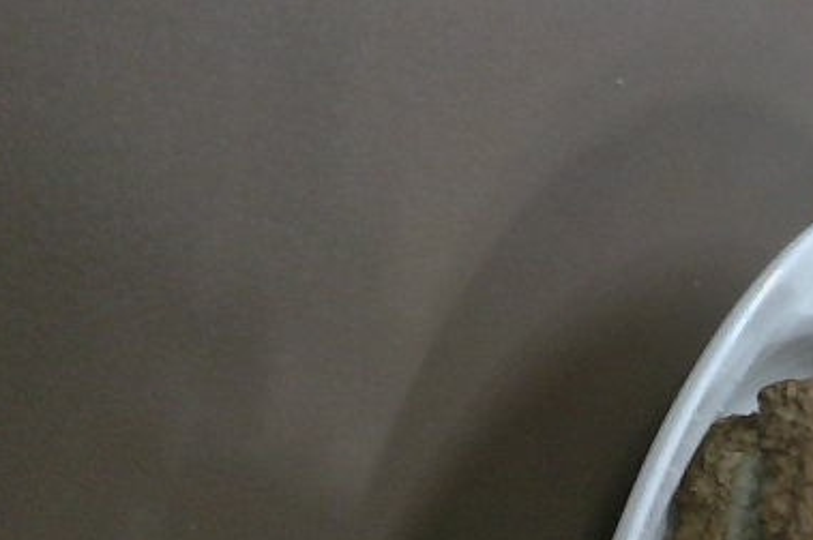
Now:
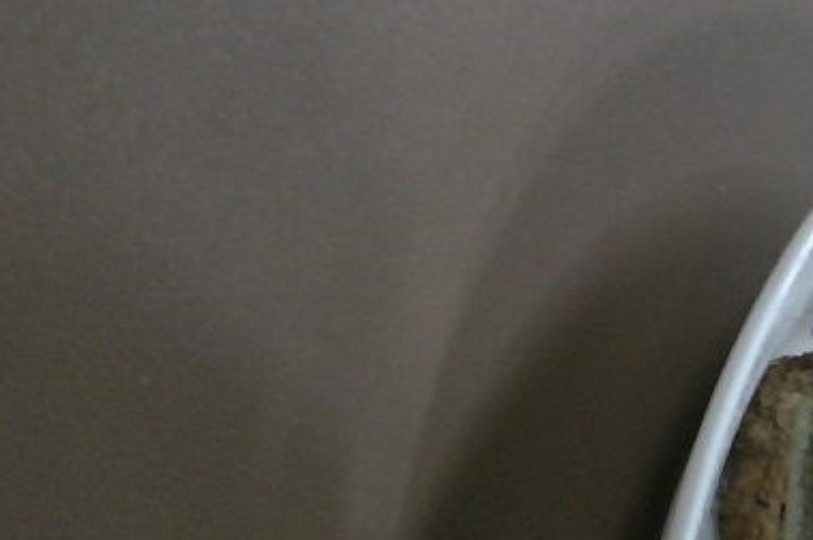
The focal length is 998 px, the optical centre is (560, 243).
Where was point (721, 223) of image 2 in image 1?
[698, 306]
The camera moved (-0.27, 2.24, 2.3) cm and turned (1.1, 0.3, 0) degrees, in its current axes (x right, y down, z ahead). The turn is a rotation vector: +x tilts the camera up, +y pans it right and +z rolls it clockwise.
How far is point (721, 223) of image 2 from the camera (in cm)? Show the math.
Match in image 1: (698, 306)
Lens distortion: small
With the camera's turn undone = (698, 306) rotated by (-1.1, -0.3, 0) degrees = (693, 325)
Shift in y = 325 - 223 = 102 px
Pixels from centre = 325 - 243 = 82 px
Depth = (focal length × move down - pixels from centre × move ahead) / shift = (998 × 2.24 - 82 × 2.3) / 102 = (2235.52 - 188.6) / 102 = 2046.92 / 102 = 20.1 cm
